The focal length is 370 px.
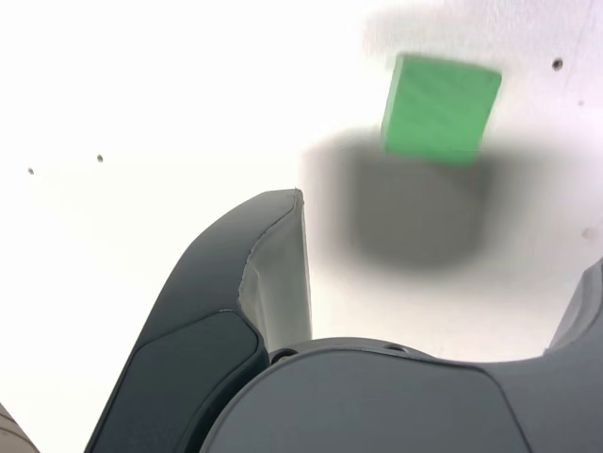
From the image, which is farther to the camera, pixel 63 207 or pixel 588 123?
pixel 63 207

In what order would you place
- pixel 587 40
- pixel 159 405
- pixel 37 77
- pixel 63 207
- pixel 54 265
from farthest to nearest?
pixel 54 265
pixel 63 207
pixel 37 77
pixel 587 40
pixel 159 405

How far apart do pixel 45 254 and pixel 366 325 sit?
0.255m

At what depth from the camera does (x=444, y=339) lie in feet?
0.855

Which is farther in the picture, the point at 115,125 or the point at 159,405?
the point at 115,125

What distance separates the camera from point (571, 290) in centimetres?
22.6

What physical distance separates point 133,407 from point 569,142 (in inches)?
8.74

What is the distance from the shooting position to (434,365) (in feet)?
0.187

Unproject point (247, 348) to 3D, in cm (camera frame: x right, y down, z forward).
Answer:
(-0.9, 2.2, 6.7)

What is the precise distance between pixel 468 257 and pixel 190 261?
192 mm

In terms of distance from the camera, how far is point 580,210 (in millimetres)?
203

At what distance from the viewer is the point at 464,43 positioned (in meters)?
0.175

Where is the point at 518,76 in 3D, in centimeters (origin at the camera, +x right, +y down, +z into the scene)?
(10.7, -7.3, 17.8)

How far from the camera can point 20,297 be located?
0.318 meters

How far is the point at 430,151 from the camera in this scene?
0.161 metres

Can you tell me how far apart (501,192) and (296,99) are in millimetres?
126

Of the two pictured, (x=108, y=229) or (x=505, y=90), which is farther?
(x=108, y=229)

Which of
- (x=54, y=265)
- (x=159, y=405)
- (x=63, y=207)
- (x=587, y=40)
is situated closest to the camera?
(x=159, y=405)

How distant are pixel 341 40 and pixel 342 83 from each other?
2.1 centimetres

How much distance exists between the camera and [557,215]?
206mm

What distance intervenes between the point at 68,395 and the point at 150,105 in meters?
0.333

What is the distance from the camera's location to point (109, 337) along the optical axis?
32.3 centimetres

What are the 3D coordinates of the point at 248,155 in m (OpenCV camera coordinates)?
(-0.030, -0.043, 0.220)
